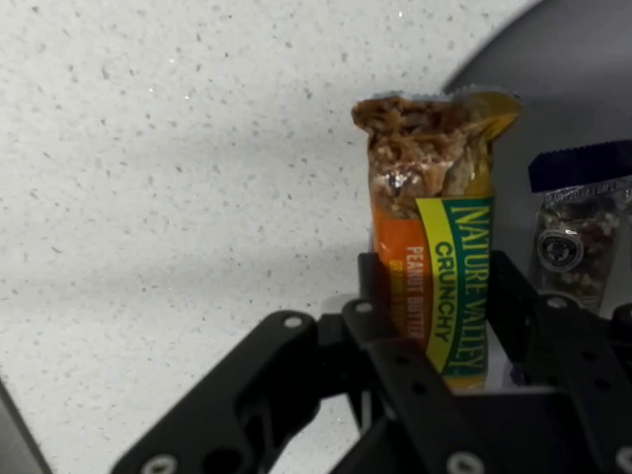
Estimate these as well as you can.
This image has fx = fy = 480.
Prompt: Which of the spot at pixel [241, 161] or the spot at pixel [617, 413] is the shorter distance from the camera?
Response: the spot at pixel [617, 413]

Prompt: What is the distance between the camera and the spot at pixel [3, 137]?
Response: 21.0 cm

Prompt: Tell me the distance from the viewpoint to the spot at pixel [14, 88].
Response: 20.0 cm

